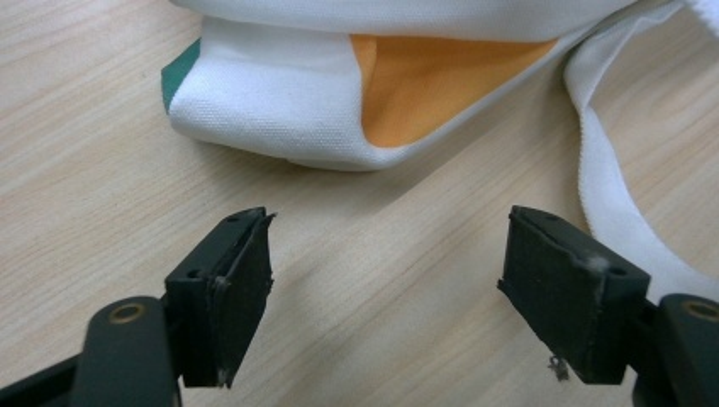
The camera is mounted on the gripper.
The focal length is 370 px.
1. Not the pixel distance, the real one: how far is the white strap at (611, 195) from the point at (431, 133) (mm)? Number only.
67
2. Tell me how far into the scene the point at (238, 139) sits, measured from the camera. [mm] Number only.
109
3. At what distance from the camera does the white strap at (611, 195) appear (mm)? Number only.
126
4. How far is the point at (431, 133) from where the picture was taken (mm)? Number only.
122
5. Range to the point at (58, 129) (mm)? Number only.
143
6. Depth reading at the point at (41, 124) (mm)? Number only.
144
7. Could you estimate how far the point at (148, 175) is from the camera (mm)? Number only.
135
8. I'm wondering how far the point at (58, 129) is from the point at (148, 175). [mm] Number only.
45
